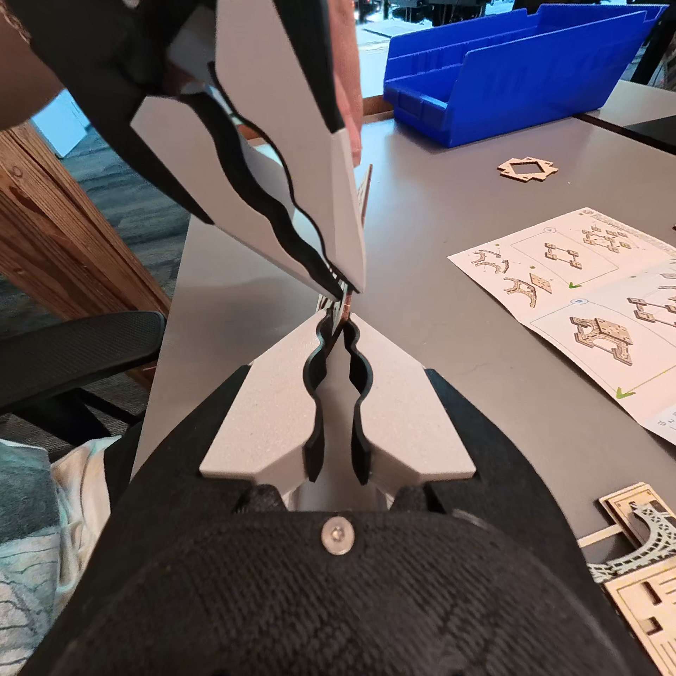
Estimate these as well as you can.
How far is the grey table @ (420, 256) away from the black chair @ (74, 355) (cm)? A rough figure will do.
36 cm

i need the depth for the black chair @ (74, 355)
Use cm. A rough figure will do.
29 cm

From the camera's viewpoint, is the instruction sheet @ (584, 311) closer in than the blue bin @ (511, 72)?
yep

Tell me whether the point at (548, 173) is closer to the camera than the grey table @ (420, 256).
nope

